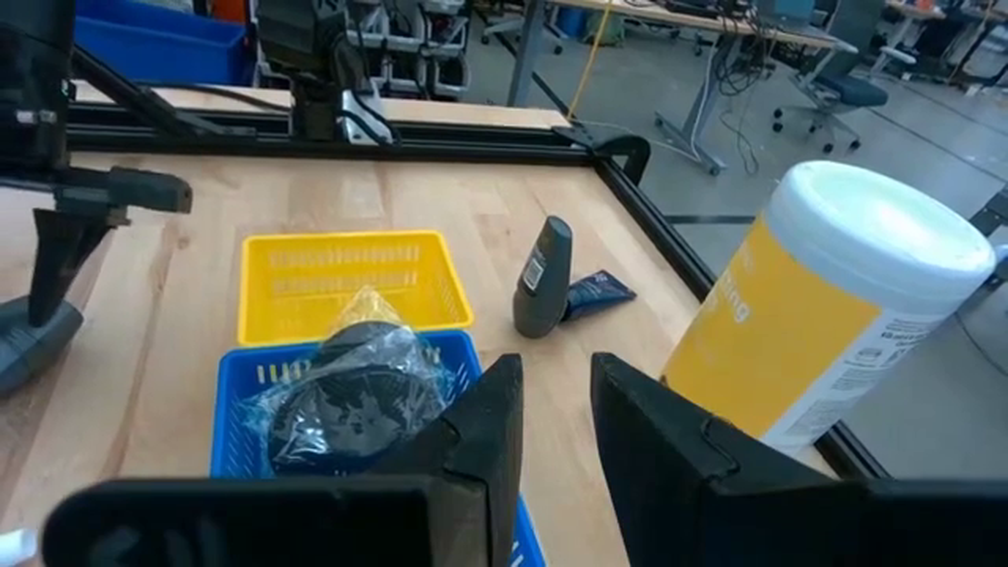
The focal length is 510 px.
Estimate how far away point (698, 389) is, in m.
0.339
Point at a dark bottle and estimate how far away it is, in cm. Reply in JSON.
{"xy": [537, 306], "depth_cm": 41.2}
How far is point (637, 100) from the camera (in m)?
3.741
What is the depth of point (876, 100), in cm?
344.3
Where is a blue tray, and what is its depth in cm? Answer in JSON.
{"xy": [257, 369], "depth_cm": 30.6}
